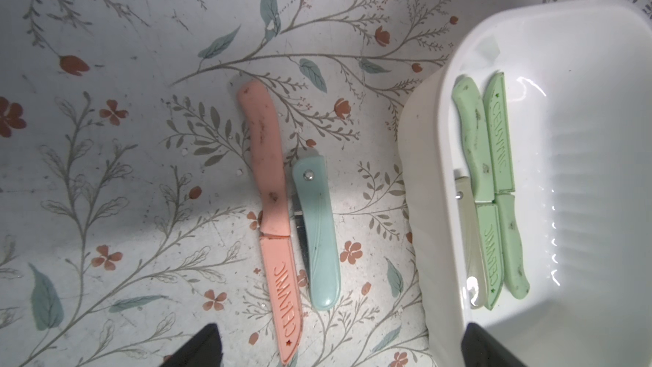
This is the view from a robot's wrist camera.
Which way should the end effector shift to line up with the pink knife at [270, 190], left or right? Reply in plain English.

Left, no doubt.

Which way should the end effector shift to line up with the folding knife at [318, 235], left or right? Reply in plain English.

Left, no doubt.

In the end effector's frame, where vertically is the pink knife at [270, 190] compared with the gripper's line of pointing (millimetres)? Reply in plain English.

Shift 24 millimeters up to line up.

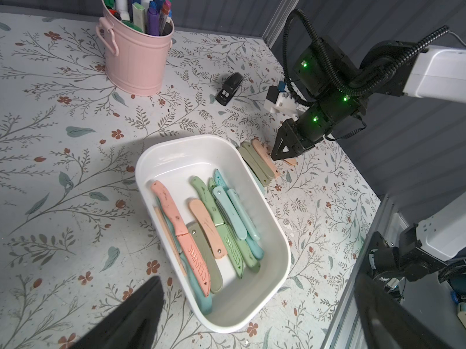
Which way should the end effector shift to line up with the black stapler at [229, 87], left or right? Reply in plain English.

Left, no doubt.

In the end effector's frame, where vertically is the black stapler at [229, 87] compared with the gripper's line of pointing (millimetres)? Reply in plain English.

Shift 51 millimeters up to line up.

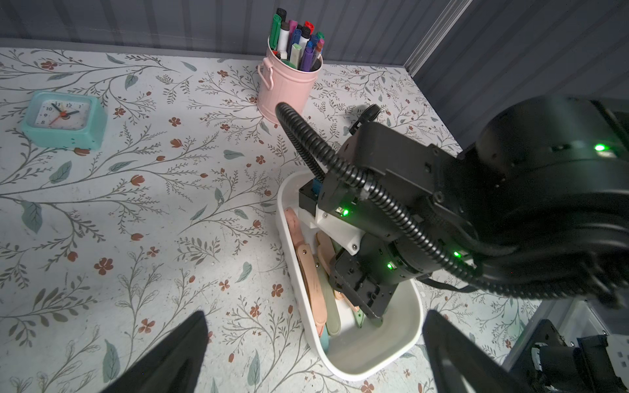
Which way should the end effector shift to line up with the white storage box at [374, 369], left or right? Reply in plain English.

Right, no doubt.

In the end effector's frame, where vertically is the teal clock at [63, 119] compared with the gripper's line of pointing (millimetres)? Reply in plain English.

Shift 46 millimeters up to line up.

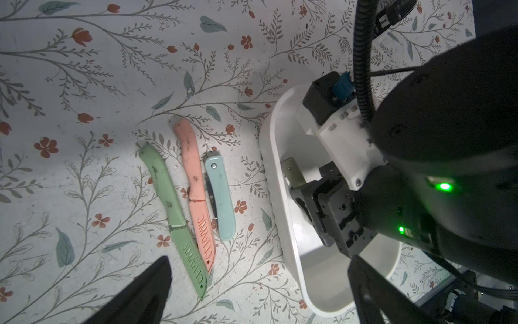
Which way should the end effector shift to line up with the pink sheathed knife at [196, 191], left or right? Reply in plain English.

Left, no doubt.

